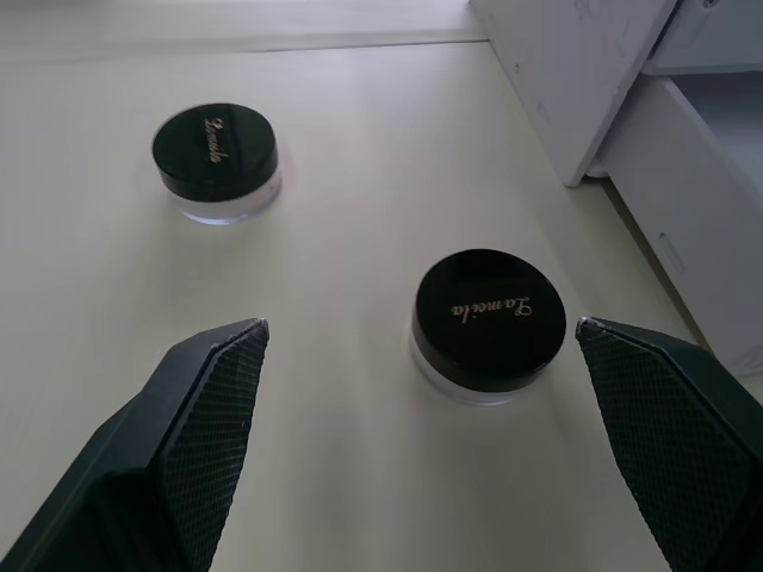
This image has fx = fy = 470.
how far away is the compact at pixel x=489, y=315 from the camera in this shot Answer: 153 millimeters.
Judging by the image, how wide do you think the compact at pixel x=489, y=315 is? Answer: 53 millimeters.
